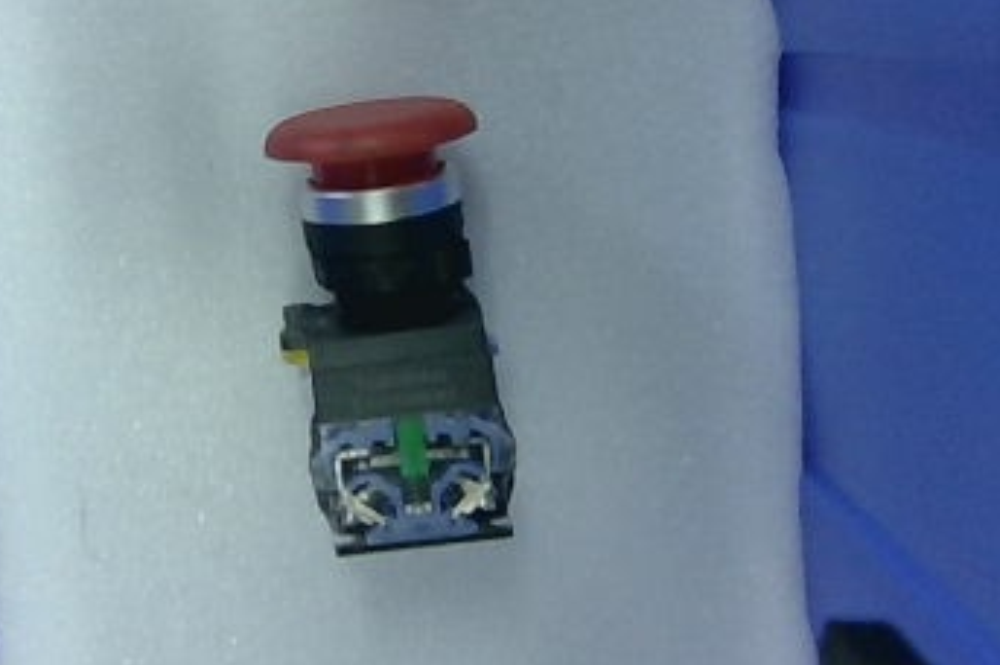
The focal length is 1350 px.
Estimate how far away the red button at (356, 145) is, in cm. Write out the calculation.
Actual span ~ 3.4 cm
Endpoints: (269, 154), (464, 135)
Span in pixels = sqrt((464 - 269)**2 + (154 - 135)**2) = 196 px
Depth = focal length * actual span / span in pixels = 1350 * 3.4 / 196 = 23.4 cm
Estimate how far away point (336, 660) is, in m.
0.27
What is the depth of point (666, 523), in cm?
26.8
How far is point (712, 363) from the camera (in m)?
0.27
